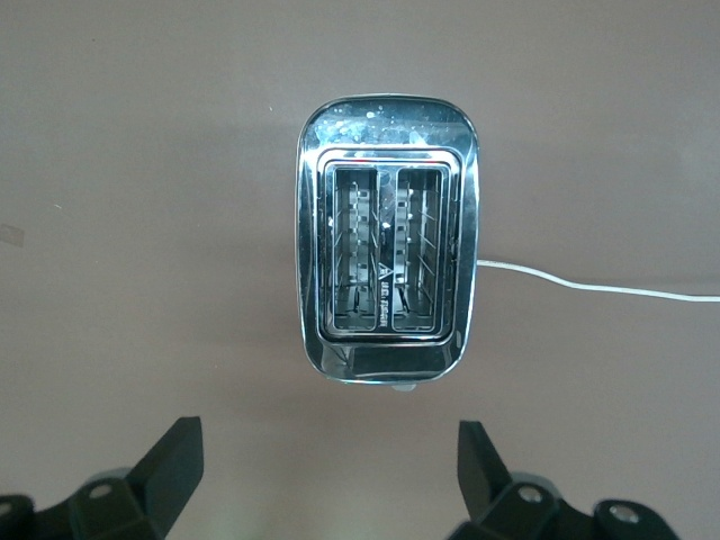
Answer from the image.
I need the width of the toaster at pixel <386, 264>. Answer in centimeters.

15.3 centimeters

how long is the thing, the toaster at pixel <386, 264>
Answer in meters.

0.246 meters

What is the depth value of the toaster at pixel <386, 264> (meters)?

0.372 meters

